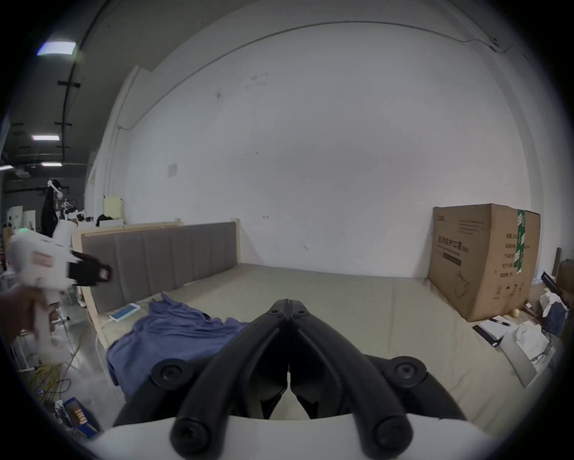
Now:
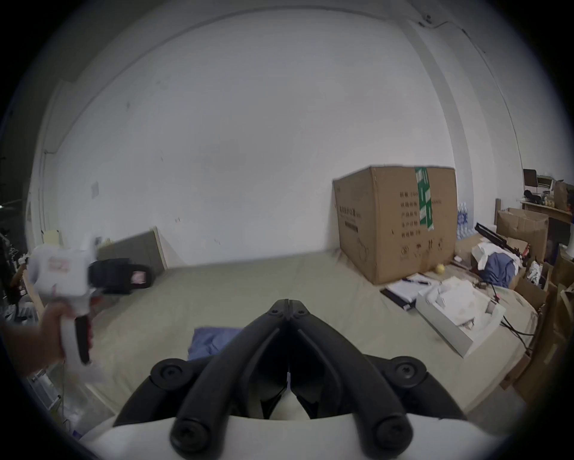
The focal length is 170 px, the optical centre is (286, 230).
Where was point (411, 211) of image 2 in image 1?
[510, 253]
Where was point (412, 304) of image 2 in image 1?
[498, 341]
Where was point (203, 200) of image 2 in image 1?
[299, 201]
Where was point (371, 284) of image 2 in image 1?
[464, 320]
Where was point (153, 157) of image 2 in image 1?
[246, 147]
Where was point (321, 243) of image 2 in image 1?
[411, 270]
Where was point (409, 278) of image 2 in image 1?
[494, 318]
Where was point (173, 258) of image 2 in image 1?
[250, 254]
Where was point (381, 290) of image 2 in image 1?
[473, 327]
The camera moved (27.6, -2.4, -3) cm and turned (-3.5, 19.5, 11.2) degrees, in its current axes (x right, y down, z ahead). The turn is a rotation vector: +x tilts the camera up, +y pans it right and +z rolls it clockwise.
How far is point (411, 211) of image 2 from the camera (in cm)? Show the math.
Same point in image 1: (510, 253)
Lens distortion: too large to triangulate
Depth: about 58.6 cm
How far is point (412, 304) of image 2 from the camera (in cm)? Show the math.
Same point in image 1: (498, 341)
Lens distortion: too large to triangulate
Depth: about 45.4 cm
